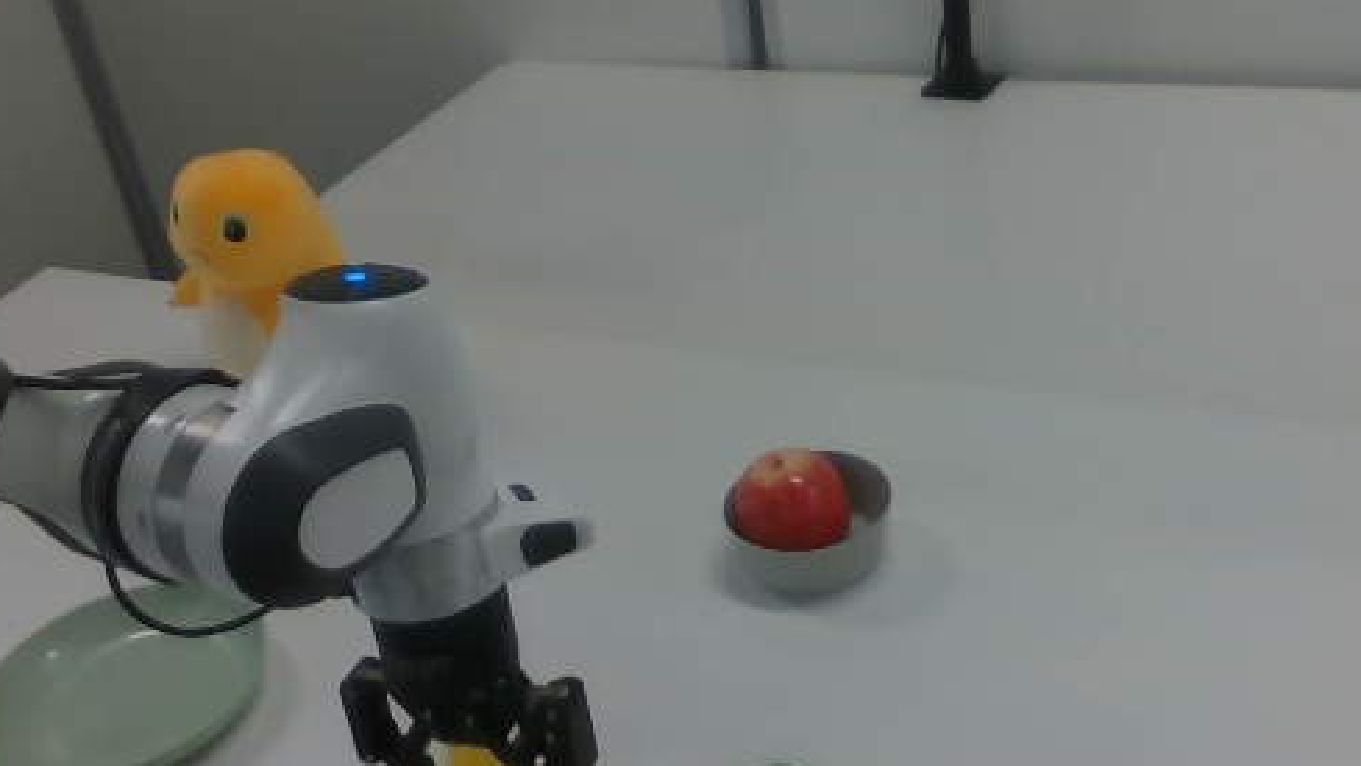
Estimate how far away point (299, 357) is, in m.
0.781
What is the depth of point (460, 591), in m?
0.868
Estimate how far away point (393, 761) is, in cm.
97.2
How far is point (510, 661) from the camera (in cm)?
91.8
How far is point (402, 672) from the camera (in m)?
0.897
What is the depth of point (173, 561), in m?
0.773
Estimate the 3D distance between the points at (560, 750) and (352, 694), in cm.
12.7
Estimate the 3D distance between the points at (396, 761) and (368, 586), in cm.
15.5
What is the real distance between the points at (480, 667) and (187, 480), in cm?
20.9
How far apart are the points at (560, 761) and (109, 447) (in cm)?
29.8
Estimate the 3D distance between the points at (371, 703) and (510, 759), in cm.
8.9
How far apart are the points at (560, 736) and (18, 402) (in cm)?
33.0
